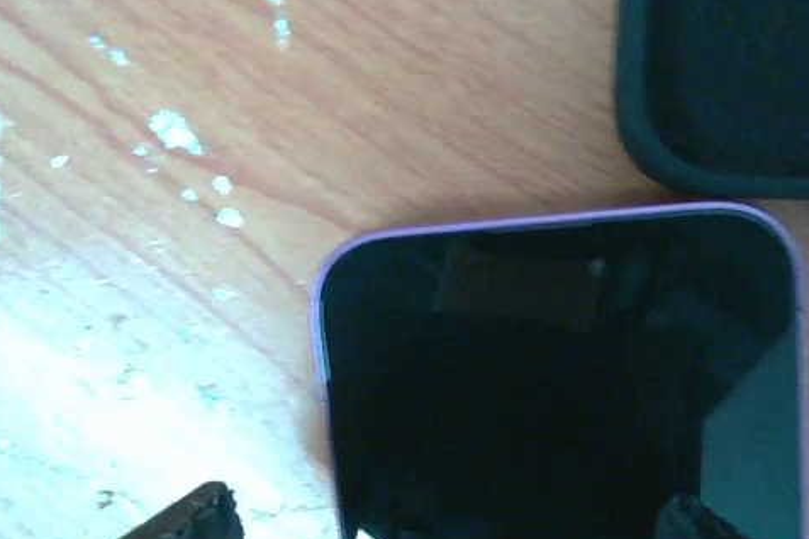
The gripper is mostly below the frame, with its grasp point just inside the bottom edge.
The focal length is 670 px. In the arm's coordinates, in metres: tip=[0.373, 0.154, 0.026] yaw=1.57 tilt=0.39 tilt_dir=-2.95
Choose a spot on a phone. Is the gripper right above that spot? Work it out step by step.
Phone: pixel (535, 377)
Going straight down, the gripper lands at: (457, 485)
Offset right in the image ≈ 0.012 m
Offset up in the image ≈ 0.019 m
Image right, in the arm's axes = (cos(yaw), sin(yaw)) = (cos(1.57), sin(1.57)) = (0.001, 1.000)
Image up, in the arm's axes = (-sin(yaw), cos(yaw)) = (-1.000, 0.001)
Move = offset right × image right + offset up × image up = 0.012 × (0.001, 1.000) + 0.019 × (-1.000, 0.001) = (-0.019, 0.012) m
Goal = tip + move = (0.373, 0.154) + (-0.019, 0.012) = (0.354, 0.166) m
Distance to move = √((-0.019)² + 0.012²) = 0.022 m
Lined up (within 0.02 m)? 0.022 ≥ 0.02, so no
